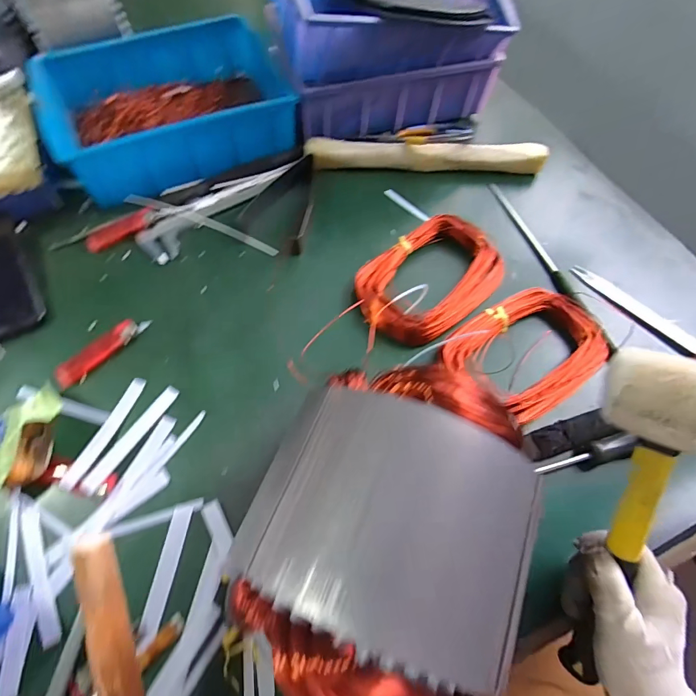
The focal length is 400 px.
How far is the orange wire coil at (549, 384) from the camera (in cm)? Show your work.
Opposite edges: (505, 408), (594, 319)
Physical span across the view ≈ 13.0 cm
Apparent span = √((594 - 505)² + (408 - 319)²) = 126 px
Distance from the camera = focal length · physical span / apparent span = 400 · 13.0 / 126 = 41.3 cm
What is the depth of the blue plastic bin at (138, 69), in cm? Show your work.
Opposite edges: (42, 139), (293, 88)
Physical span across the view ≈ 34.3 cm
Apparent span = √((293 - 42)² + (139 - 88)²) = 256 px
Distance from the camera = focal length · physical span / apparent span = 400 · 34.3 / 256 = 53.6 cm
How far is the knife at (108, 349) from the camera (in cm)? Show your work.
Opposite edges: (58, 386), (150, 321)
Physical span across the view ≈ 11.7 cm
Apparent span = √((150 - 58)² + (386 - 321)²) = 113 px
Distance from the camera = focal length · physical span / apparent span = 400 · 11.7 / 113 = 41.4 cm
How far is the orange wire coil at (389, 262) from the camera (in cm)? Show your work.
Opposite edges: (368, 325), (485, 235)
Physical span across the view ≈ 16.8 cm
Apparent span = √((485 - 368)² + (325 - 235)²) = 148 px
Distance from the camera = focal length · physical span / apparent span = 400 · 16.8 / 148 = 45.4 cm
